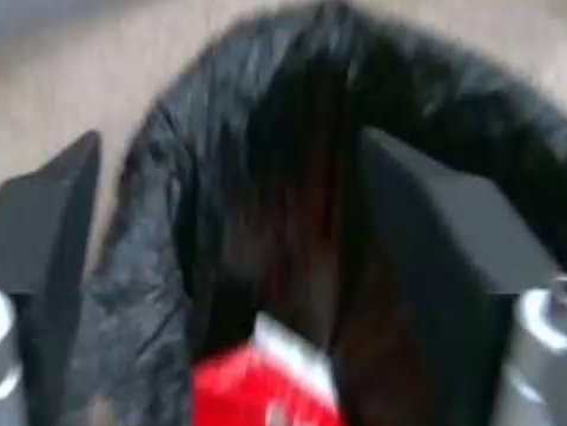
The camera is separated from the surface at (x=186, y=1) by 25 inches.
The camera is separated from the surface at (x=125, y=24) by 23 inches.
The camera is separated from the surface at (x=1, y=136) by 19 inches.
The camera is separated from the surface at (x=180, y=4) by 24 inches.
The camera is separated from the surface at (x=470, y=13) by 32 inches.
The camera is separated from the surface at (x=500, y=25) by 33 inches.
